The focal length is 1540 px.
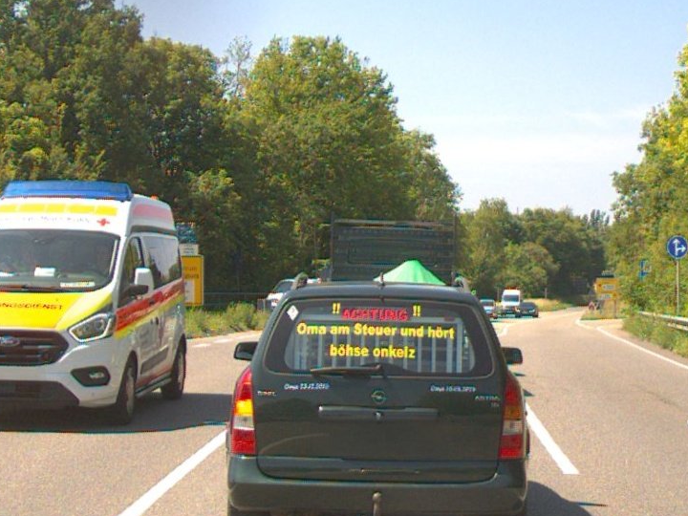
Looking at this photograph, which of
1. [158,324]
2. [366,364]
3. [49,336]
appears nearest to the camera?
[366,364]

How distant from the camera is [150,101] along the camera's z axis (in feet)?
233

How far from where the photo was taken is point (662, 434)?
1548 centimetres

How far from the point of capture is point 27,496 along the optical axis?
1059 centimetres

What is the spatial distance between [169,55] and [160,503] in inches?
2458

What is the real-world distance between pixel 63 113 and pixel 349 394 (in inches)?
2206

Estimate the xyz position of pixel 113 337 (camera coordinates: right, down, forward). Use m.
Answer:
(-2.28, 0.75, 15.46)

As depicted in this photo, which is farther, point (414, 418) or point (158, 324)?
point (158, 324)

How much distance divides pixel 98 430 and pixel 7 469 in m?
2.98

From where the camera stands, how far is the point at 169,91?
71.6 meters

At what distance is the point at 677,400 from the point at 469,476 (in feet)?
42.2

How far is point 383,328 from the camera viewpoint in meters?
8.10

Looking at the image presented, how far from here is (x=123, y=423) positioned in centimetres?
1563

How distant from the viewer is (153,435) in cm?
1460

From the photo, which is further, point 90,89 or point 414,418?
point 90,89

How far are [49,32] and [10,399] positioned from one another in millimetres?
56783

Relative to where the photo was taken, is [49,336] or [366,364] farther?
[49,336]

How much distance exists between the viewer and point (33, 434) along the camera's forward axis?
574 inches

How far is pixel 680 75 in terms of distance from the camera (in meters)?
51.4

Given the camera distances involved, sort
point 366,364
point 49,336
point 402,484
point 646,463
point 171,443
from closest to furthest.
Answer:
point 402,484
point 366,364
point 646,463
point 171,443
point 49,336

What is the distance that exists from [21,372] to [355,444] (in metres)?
8.23

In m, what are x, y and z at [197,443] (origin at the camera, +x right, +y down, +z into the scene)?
(-1.31, 1.58, 13.88)

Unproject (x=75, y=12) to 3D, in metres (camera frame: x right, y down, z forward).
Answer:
(-11.74, -10.26, 68.52)
